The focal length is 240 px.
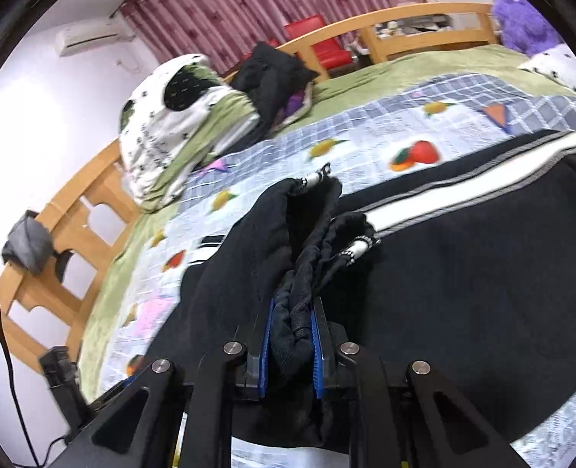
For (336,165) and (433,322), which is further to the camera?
(336,165)

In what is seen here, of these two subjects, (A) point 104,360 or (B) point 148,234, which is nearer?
(A) point 104,360

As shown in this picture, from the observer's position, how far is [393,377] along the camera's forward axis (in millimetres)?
64

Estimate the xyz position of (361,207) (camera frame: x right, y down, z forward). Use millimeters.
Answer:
(86, -31, 264)

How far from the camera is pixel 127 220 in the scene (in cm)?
84.6

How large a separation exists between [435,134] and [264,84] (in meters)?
0.555

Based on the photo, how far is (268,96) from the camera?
624mm

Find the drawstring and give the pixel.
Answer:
(357, 246)

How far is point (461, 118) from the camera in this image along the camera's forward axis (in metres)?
0.285

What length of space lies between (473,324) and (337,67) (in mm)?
1800

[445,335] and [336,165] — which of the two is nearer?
[445,335]

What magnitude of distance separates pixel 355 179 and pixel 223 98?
0.521 m

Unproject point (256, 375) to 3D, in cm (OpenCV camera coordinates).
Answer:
(-1.0, 4.7, 6.7)

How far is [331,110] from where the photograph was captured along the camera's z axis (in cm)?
59.6

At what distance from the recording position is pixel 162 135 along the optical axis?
653mm

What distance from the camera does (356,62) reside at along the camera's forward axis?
1.292m

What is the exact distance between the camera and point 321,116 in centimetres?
59.9

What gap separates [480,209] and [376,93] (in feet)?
1.738
